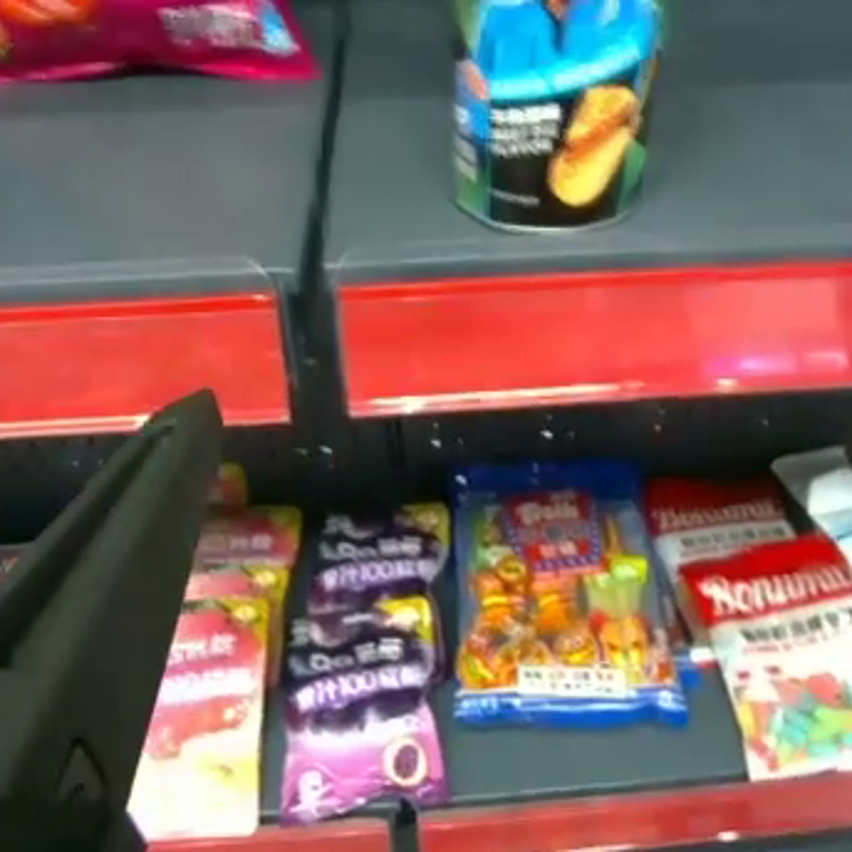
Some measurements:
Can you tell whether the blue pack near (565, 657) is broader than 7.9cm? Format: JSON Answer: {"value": true}
